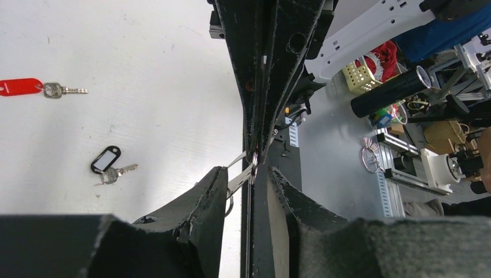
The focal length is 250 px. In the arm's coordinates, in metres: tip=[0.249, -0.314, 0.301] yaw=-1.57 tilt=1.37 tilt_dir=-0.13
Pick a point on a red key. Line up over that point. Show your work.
Red key: pixel (14, 87)
Spot straight below the gripper: (139, 225)
Error right in the image: about -0.189 m
Error up in the image: about 0.157 m
Image right, in the arm's axes = (cos(yaw), sin(yaw)) = (cos(-1.57), sin(-1.57)) = (0.001, -1.000)
Image up, in the arm's axes = (-sin(yaw), cos(yaw)) = (1.000, 0.001)
Move = error right * image right + error up * image up = -0.189 * (0.001, -1.000) + 0.157 * (1.000, 0.001) = (0.157, 0.189) m
Target = tip + move = (0.249, -0.314) + (0.157, 0.189) = (0.406, -0.125) m
Length of the move = sqrt(0.157^2 + 0.189^2) = 0.246 m
Lined up before the move (within 0.02 m)? 0.246 >= 0.02, so no
